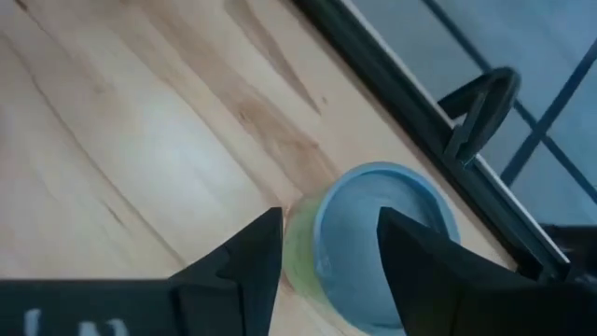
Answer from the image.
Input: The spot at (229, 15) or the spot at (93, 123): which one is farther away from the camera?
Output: The spot at (229, 15)
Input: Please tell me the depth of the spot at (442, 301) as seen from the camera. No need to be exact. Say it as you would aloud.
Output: Six centimetres
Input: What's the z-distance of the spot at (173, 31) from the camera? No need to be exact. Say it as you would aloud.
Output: Nineteen centimetres
